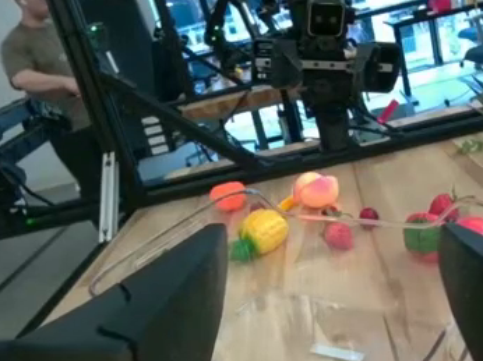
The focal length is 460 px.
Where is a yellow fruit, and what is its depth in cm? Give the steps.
Pixel: (265, 227)
Opposite edges: (249, 216), (281, 243)
Span in pixels = √((281 − 249)² + (243 − 216)²) = 42 px
Real span ≈ 4.7 cm
Depth = focal length × real span ÷ span in pixels = 460 × 4.7 ÷ 42 = 51.5 cm
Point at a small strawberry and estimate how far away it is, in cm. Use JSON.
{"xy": [337, 232], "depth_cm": 50.8}
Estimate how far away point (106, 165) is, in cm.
74.5
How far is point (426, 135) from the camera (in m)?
0.742
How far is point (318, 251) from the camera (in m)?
0.497
